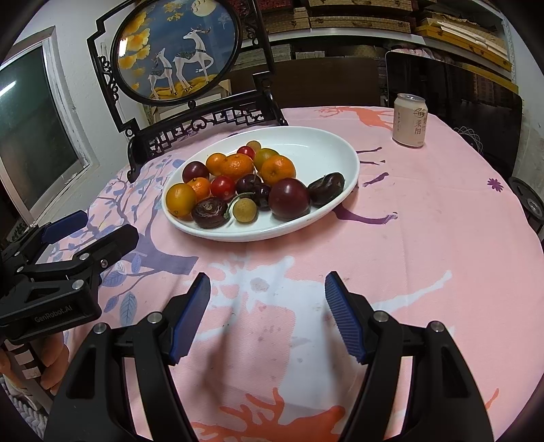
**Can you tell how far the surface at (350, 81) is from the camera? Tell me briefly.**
Close to 0.820 m.

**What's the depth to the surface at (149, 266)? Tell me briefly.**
0.210 m, roughly.

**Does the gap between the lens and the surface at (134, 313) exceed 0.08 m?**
yes

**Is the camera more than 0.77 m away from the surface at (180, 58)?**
no

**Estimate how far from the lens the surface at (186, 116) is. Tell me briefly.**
Somewhere near 0.414 m.

